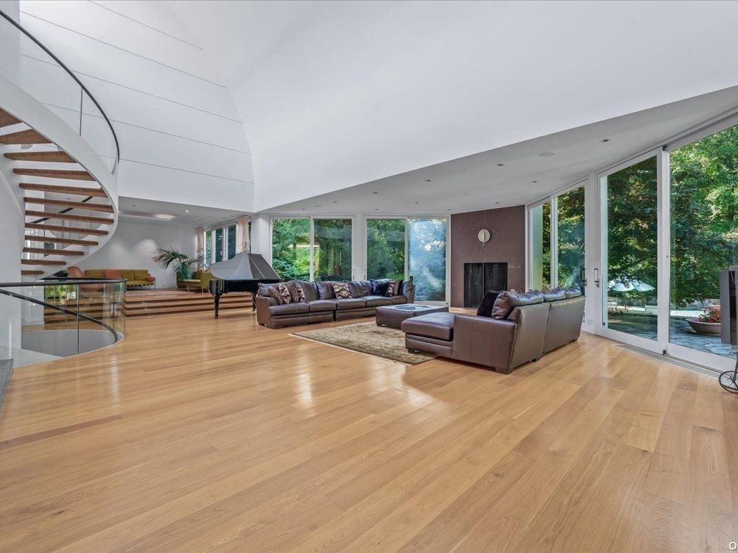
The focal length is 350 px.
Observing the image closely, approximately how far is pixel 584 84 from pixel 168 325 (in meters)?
7.58

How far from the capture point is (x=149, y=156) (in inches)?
312

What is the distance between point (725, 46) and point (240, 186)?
919cm

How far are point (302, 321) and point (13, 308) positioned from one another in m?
3.89

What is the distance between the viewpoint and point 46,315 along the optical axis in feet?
14.8

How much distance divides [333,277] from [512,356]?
742cm

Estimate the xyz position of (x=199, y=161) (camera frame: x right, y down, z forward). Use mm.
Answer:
(-4013, -2748, 8684)

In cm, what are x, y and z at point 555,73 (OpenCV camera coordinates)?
(200, -217, 369)

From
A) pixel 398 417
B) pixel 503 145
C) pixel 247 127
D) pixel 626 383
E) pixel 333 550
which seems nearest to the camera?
pixel 333 550

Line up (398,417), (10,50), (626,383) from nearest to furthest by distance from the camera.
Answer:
(398,417) < (626,383) < (10,50)

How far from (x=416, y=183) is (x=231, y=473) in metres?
5.75

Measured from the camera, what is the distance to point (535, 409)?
2.65 m

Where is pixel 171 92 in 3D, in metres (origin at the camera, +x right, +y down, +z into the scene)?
(-4.31, -4.04, 8.01)

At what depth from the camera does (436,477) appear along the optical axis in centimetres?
180

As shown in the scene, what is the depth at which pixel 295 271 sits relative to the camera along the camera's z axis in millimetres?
10596

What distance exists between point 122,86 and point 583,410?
9537 mm

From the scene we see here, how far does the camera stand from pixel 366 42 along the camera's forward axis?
17.2ft

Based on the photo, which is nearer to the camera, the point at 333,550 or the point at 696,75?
the point at 333,550

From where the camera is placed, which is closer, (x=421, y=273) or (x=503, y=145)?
(x=503, y=145)

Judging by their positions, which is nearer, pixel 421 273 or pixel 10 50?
pixel 10 50

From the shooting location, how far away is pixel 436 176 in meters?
6.13

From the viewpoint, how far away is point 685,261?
13.1 ft

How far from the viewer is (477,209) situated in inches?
379
